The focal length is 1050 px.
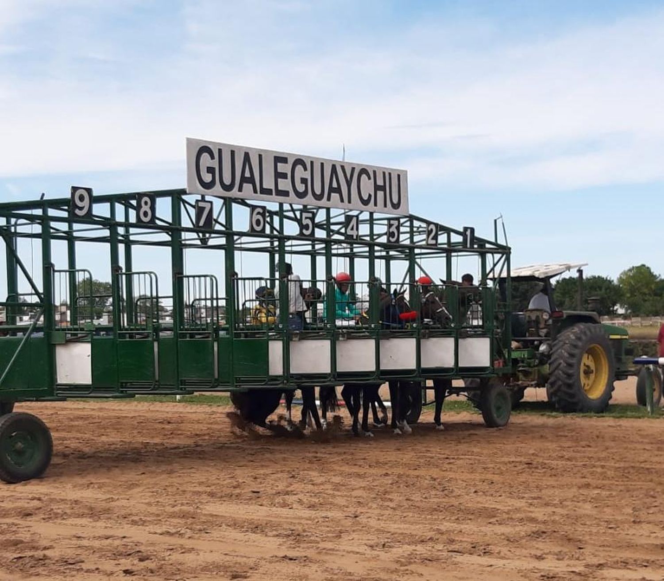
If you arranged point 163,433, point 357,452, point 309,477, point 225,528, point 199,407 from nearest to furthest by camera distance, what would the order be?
point 225,528
point 309,477
point 357,452
point 163,433
point 199,407

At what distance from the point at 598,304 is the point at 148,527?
12442 millimetres

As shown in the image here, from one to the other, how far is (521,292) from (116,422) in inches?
285

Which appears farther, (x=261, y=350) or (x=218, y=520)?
(x=261, y=350)

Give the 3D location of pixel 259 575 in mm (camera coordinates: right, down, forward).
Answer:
(-450, 1756, 6492)

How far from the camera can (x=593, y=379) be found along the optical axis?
17.4 metres

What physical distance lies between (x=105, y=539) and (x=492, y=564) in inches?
112

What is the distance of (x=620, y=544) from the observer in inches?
281

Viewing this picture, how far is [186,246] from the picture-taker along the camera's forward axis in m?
13.3

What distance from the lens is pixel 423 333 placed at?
1466 centimetres

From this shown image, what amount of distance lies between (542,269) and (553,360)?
6.95 feet

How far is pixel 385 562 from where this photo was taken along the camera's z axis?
674cm

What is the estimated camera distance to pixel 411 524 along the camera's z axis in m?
7.97

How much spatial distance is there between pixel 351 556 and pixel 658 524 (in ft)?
8.06

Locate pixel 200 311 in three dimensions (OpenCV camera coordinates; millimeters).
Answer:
(-1600, 262, 12820)

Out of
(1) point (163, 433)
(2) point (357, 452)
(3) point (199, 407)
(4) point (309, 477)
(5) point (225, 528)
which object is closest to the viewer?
(5) point (225, 528)

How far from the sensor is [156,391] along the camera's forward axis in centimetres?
1191

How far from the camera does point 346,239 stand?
46.0 feet

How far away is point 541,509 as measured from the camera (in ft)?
27.8

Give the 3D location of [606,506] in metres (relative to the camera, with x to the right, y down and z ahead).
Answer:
(2.24, 1.76, 8.59)

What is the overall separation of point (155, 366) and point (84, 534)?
424 centimetres

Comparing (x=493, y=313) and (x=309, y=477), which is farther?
(x=493, y=313)
